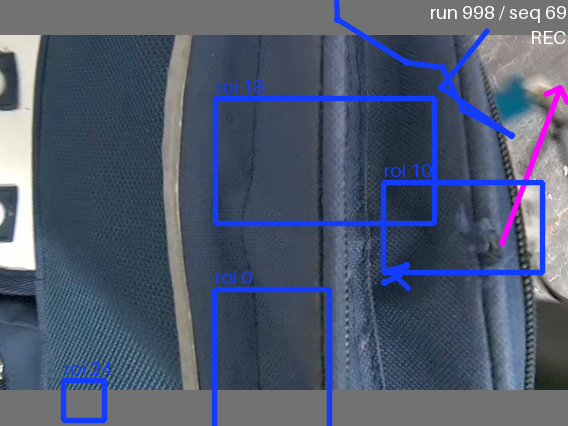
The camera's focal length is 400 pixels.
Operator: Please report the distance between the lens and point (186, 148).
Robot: 13.1 centimeters
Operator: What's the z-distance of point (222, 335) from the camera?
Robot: 12.3 centimeters
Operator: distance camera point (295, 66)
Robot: 10.5 centimeters
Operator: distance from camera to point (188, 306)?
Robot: 12.8 centimeters
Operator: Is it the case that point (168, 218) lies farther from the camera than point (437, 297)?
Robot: yes
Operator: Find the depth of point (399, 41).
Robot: 11.4 centimeters
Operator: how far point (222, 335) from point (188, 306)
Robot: 1.4 centimeters
